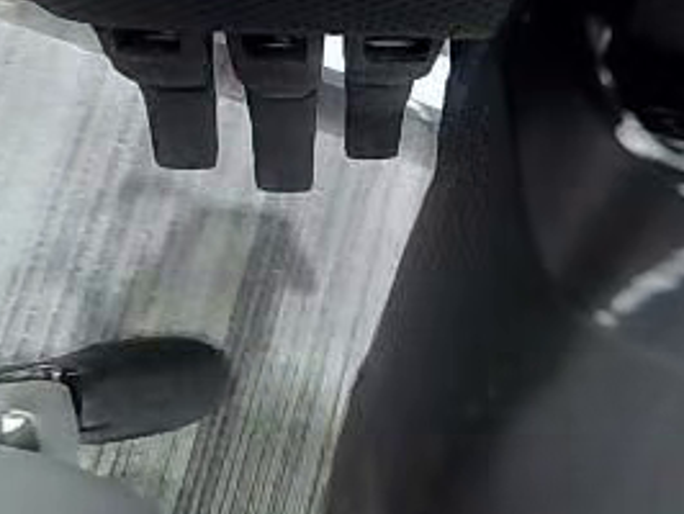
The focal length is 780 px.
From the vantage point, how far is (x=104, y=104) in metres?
0.608

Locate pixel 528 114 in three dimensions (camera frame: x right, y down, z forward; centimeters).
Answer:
(1.5, -1.2, 6.2)

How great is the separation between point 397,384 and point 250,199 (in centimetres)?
56.7

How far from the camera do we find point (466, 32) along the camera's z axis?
82 millimetres

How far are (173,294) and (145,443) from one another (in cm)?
11.1

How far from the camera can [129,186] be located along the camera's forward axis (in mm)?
612

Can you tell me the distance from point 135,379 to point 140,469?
113 mm

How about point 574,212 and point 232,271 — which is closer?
point 574,212

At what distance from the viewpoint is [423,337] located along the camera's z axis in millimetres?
76

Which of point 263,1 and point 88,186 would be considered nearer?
point 263,1

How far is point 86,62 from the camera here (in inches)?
23.82

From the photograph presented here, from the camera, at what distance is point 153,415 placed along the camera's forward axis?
53.7cm

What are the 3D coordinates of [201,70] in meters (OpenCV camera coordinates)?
(-0.023, -0.031, 0.129)

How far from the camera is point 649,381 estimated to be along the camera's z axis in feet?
0.206

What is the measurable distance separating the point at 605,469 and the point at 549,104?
31mm

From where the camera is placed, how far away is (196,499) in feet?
2.035

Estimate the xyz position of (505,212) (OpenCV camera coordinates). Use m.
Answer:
(0.013, -0.004, 0.064)

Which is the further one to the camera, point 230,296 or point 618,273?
point 230,296

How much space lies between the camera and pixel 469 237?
69mm

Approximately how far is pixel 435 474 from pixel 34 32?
60.4 cm

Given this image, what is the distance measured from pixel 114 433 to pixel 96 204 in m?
0.179
